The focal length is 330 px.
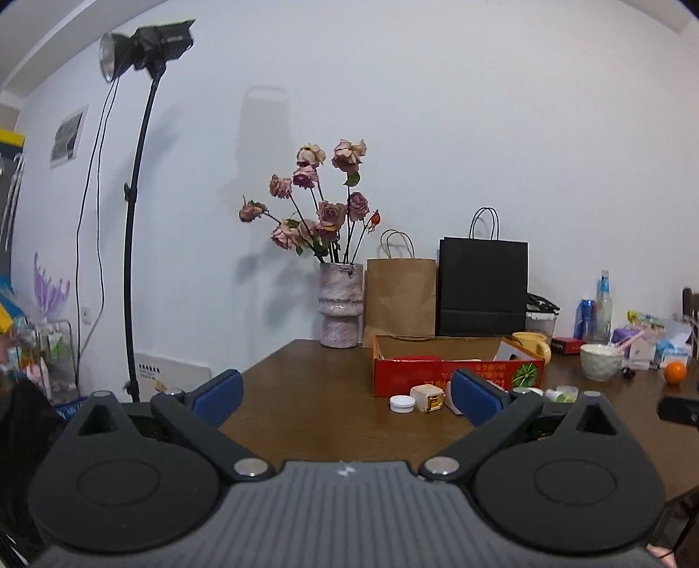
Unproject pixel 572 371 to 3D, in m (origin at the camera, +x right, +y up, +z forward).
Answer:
(0.561, -0.200, 0.656)

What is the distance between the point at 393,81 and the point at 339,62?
22.4 cm

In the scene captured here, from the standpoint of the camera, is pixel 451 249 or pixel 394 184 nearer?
pixel 451 249

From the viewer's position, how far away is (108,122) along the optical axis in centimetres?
119.6

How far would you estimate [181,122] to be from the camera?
1.106 meters

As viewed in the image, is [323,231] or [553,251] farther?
[553,251]

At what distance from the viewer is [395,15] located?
36.76 inches

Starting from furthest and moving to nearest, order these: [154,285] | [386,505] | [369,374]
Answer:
[154,285], [369,374], [386,505]

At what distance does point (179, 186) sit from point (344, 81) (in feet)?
2.435

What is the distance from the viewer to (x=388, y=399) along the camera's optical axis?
546mm

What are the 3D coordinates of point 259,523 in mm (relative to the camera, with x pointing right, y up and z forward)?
(-15, -39, 43)

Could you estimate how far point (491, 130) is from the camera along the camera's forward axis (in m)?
0.909

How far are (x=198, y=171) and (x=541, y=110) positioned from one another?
128.7 cm

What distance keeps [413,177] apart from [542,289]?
0.550m

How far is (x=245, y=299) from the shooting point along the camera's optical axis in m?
1.086

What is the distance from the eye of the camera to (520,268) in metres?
0.822

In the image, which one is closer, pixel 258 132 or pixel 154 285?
pixel 258 132

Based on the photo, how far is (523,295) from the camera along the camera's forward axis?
82.2 cm

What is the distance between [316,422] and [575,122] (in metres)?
1.239

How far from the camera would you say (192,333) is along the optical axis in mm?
1132

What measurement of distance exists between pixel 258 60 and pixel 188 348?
1.182 metres

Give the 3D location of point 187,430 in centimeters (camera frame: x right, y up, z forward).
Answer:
(-4.0, -3.5, 6.9)

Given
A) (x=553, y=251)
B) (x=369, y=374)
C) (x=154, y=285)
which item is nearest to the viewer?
(x=369, y=374)
